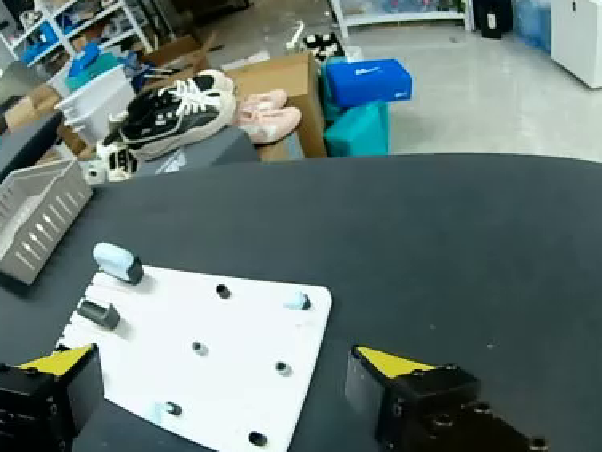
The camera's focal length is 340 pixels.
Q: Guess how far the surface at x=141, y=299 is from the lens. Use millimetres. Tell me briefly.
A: In camera coordinates, the surface at x=141, y=299 has a depth of 331 millimetres.
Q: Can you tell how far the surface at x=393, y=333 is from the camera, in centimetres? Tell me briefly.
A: In this image, the depth of the surface at x=393, y=333 is roughly 25.9 centimetres.
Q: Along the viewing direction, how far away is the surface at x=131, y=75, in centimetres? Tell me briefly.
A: The surface at x=131, y=75 is at a depth of 227.3 centimetres.
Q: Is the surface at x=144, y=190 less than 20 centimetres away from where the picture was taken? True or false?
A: False.
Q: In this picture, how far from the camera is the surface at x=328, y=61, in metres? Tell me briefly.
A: The surface at x=328, y=61 has a depth from the camera of 1.415 metres.
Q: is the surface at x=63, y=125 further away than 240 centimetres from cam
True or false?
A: False.
